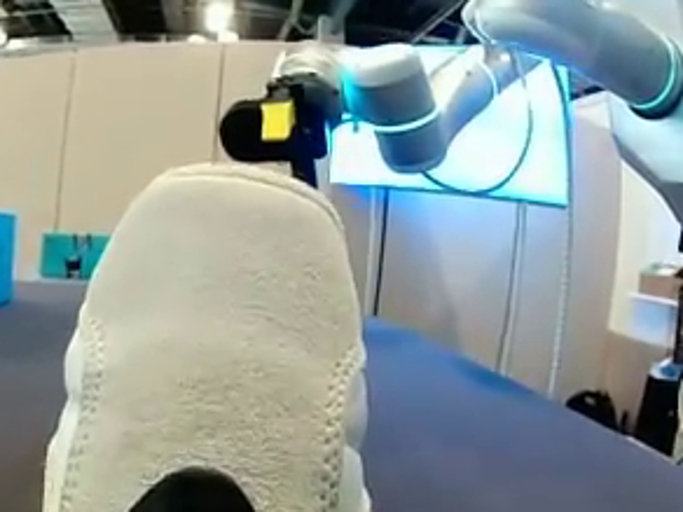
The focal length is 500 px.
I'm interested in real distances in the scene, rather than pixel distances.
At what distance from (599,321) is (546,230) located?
0.678 metres

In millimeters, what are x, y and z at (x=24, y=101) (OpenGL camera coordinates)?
(-1589, 904, -2152)

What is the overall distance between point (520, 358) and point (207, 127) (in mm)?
2012

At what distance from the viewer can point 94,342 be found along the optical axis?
2.71 inches

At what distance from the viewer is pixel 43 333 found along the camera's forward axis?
454 mm

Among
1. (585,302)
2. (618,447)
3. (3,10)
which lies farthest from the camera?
(3,10)

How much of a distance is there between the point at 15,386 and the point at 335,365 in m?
0.315

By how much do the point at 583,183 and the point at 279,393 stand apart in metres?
3.035

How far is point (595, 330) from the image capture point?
8.869 ft

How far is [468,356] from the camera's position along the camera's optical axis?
2505 millimetres

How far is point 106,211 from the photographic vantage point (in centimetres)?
222.2

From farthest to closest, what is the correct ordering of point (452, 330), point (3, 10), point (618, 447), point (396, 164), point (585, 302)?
1. point (3, 10)
2. point (585, 302)
3. point (452, 330)
4. point (396, 164)
5. point (618, 447)

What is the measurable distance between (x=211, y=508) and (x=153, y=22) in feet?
22.988

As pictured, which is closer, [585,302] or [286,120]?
[286,120]

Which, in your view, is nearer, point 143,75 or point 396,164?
point 396,164

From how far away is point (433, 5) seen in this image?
5.494m

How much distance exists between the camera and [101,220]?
222.0 cm

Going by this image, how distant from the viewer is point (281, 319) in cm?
7.4

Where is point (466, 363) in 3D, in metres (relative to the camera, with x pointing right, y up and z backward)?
(0.162, -0.128, -0.605)

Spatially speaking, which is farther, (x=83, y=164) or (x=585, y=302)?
(x=585, y=302)

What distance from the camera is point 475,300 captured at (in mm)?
2488

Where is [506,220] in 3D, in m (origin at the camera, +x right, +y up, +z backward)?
(0.863, 0.203, -2.477)

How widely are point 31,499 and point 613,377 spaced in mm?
3090
